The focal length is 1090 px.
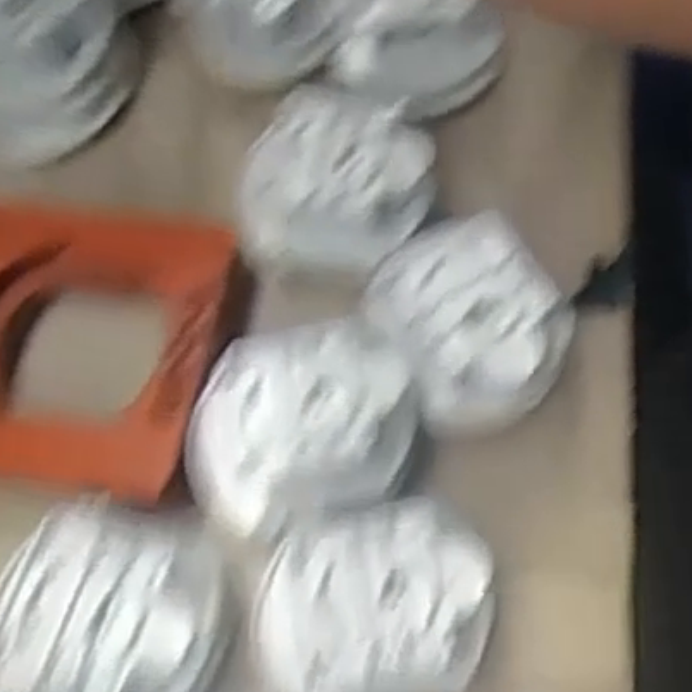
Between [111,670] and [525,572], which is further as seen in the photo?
[525,572]

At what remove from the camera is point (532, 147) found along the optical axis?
432 mm

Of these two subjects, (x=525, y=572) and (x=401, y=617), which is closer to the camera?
(x=401, y=617)

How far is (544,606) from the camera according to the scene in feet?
1.19

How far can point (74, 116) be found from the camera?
16.77 inches

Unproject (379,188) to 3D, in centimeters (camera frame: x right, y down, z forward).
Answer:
(1.2, -5.5, 37.6)

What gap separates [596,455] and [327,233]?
122mm

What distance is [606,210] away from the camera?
0.43 metres

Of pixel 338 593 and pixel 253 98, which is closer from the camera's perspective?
pixel 338 593

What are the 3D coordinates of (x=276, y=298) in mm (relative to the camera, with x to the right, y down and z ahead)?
(-25, -18, 408)

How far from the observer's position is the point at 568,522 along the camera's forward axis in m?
0.37

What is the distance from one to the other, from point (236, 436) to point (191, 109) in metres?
0.17

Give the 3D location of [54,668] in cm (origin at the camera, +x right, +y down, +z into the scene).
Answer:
(-8.0, 8.9, 32.9)

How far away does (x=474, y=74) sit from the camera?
0.41m

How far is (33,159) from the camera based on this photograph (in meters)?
0.43

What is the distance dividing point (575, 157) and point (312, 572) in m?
0.20

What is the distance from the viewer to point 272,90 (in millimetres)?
440

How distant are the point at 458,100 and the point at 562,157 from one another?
49 mm

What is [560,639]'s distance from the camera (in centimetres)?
35.9

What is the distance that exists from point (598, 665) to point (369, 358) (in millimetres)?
125

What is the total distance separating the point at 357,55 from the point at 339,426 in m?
0.15

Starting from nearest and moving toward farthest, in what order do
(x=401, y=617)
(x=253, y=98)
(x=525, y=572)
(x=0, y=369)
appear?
(x=401, y=617)
(x=525, y=572)
(x=0, y=369)
(x=253, y=98)

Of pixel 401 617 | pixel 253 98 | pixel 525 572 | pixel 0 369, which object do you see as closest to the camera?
pixel 401 617
